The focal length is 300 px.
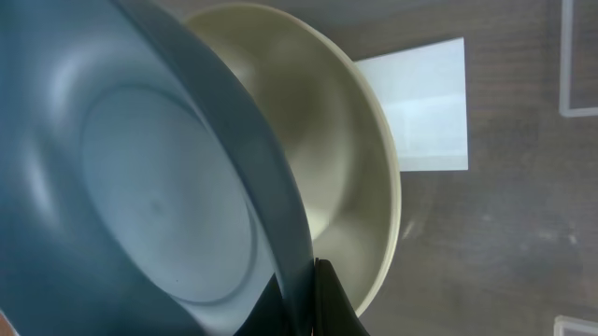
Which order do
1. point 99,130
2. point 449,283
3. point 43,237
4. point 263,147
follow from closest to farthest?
point 263,147 < point 99,130 < point 43,237 < point 449,283

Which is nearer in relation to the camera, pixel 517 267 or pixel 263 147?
pixel 263 147

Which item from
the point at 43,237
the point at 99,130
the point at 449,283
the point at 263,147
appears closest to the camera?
the point at 263,147

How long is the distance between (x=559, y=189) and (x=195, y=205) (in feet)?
0.575

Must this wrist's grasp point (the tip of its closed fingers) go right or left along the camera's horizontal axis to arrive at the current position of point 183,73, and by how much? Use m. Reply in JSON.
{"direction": "left", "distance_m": 0.024}

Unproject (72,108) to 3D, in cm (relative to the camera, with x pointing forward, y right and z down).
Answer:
(13.5, -10.0, -2.6)

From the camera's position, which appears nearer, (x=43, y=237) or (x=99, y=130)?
(x=99, y=130)

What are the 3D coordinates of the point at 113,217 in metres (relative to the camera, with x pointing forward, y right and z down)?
(0.154, -0.094, 0.026)

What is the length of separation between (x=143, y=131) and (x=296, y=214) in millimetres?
81

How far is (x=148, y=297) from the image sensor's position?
0.526 ft

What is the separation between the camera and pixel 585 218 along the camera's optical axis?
146 mm

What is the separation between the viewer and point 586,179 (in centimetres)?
14.4

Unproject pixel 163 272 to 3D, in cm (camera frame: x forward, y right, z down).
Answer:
(15.4, -6.8, 5.4)

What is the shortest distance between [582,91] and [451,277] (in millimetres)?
117

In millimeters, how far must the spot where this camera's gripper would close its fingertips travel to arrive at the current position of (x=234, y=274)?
48

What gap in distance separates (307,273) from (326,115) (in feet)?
0.422

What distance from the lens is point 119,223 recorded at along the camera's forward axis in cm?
15.4

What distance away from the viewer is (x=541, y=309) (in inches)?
6.24

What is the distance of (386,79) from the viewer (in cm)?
18.7

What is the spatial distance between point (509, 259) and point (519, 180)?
44mm

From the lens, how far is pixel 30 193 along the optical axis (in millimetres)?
151

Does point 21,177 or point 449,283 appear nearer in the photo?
point 21,177

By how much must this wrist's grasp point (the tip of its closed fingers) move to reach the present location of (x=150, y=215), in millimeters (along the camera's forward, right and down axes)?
(47, -68, -12)

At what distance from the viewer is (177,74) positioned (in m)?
0.063

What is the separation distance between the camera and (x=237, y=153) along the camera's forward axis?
0.221 ft

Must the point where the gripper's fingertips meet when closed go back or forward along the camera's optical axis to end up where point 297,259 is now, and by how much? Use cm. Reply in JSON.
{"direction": "back", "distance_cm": 1.8}

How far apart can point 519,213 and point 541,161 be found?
0.094 ft
